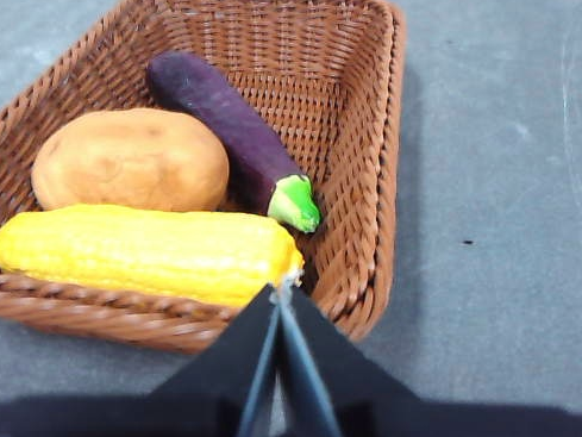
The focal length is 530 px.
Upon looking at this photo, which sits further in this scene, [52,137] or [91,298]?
[52,137]

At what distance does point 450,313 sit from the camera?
0.26 metres

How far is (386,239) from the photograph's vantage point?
0.660ft

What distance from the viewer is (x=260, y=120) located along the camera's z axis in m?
0.29

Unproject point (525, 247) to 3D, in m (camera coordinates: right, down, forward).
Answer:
(0.124, 0.015, 0.288)

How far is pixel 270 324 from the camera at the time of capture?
106 mm

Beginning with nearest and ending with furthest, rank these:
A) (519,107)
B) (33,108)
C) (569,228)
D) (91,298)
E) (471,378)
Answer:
(91,298) → (471,378) → (33,108) → (569,228) → (519,107)

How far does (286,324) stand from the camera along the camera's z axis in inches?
4.39

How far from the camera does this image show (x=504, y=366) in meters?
0.24

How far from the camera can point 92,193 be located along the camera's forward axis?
237mm

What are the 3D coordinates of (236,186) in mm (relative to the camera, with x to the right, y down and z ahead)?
(-29, -17, 283)

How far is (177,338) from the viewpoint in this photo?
0.18 metres

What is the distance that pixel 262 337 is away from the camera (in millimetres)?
100

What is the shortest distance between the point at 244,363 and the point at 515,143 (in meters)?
0.32

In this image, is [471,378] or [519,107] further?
[519,107]

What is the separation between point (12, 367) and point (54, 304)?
74 millimetres

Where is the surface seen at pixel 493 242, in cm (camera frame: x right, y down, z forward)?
(10.9, 1.3, 29.1)

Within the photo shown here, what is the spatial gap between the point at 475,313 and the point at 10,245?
0.690ft

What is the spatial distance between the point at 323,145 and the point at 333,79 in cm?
7.9

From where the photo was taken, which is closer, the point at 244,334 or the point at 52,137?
the point at 244,334

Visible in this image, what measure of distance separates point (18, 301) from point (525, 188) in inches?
10.76

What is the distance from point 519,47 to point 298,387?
43.4 centimetres

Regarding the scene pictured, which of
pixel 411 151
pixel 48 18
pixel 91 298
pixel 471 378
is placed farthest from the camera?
pixel 48 18
